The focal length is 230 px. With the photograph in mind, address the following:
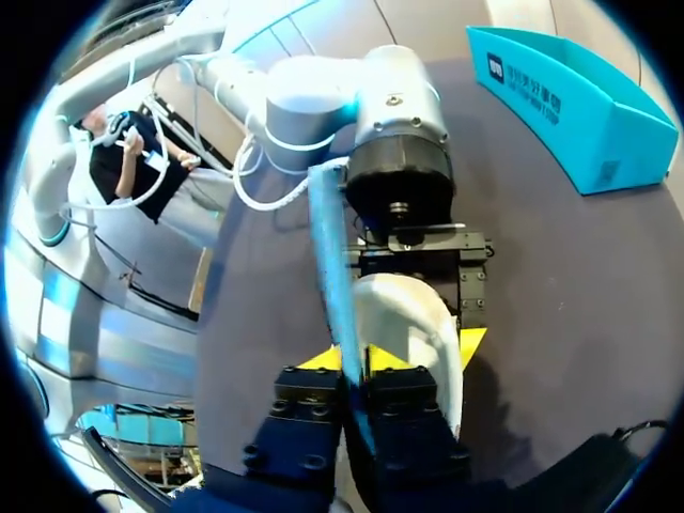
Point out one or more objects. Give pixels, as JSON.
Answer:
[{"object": "insole", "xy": [332, 258]}]

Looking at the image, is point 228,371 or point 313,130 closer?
point 313,130

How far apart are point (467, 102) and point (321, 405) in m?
0.480

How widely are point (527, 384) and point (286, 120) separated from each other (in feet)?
1.183

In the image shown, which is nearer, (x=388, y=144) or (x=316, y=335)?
(x=388, y=144)

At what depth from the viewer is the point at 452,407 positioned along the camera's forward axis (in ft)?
0.325

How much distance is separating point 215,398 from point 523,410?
1.332ft

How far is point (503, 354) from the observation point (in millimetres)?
156

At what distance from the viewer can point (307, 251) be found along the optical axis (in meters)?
0.297

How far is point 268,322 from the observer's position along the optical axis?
0.275 m

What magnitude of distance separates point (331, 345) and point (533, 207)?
10.84 inches

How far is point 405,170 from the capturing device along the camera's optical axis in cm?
10.9

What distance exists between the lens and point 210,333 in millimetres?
317

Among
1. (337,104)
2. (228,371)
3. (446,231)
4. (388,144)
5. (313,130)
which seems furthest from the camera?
(228,371)

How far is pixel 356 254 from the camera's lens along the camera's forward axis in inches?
7.25

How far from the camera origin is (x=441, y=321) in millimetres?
109

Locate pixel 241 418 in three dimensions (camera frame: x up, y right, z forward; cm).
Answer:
(-21.7, -16.2, 22.8)

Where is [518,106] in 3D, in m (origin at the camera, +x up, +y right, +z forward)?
(0.256, 0.265, 0.227)
